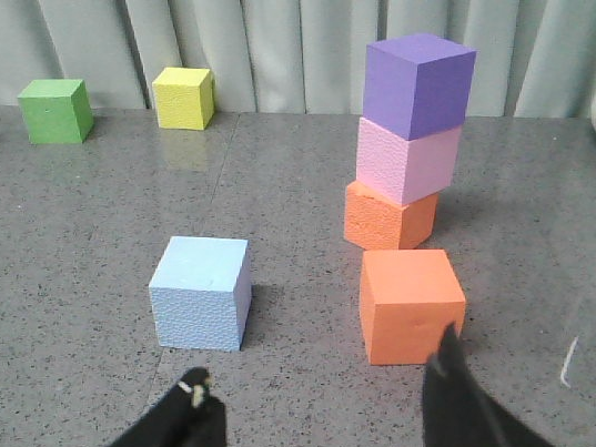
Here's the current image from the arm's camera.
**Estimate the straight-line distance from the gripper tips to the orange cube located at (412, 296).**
Approximately 25.9 cm.

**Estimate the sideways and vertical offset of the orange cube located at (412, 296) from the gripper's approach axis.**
6.5 cm to the right, 8.5 cm down.

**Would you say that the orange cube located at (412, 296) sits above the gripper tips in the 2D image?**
Yes.

